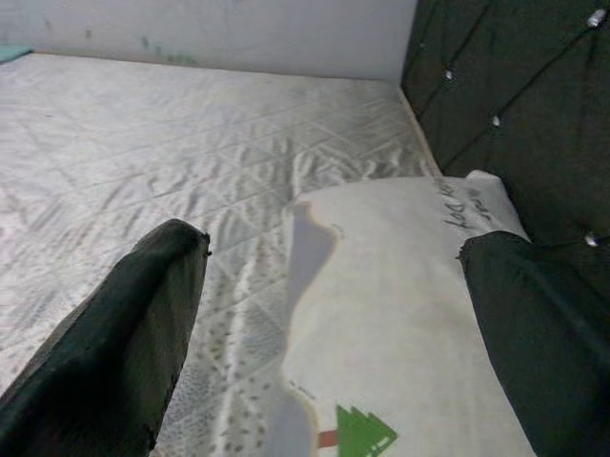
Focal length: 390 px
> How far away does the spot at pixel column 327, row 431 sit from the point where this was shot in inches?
Approx. 11.5 inches.
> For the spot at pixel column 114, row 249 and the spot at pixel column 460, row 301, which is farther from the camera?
The spot at pixel column 114, row 249.
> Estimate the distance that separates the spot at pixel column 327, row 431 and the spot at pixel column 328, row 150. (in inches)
Approx. 27.0 inches.
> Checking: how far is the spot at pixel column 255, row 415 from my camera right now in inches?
Approx. 16.9 inches.
